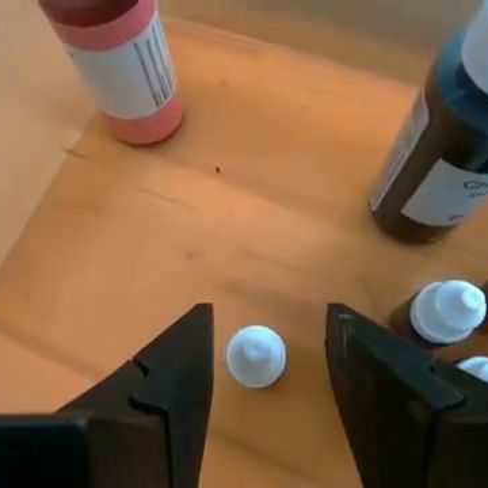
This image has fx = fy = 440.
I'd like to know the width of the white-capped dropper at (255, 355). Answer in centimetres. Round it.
2 cm

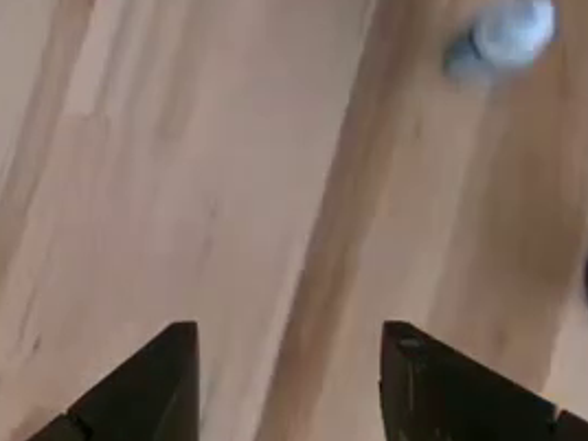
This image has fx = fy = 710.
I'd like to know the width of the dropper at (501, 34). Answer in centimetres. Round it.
2 cm

